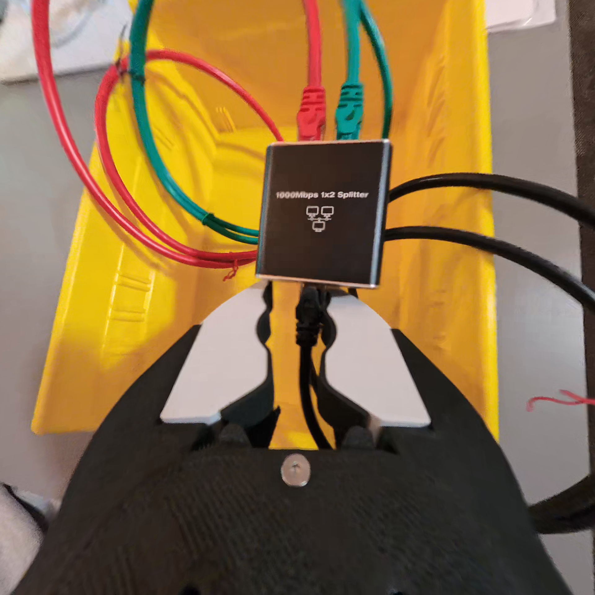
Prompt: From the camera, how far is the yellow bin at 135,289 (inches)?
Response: Around 6.9 inches.

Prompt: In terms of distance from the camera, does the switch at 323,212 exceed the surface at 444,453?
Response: yes

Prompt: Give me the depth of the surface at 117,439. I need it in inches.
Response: 2.3 inches or so.

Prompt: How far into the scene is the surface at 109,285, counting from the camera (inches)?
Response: It's 6.3 inches away.

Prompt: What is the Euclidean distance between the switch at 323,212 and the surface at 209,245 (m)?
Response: Close to 0.164 metres.

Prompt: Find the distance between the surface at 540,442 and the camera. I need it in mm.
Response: The camera is 170 millimetres from the surface at 540,442.

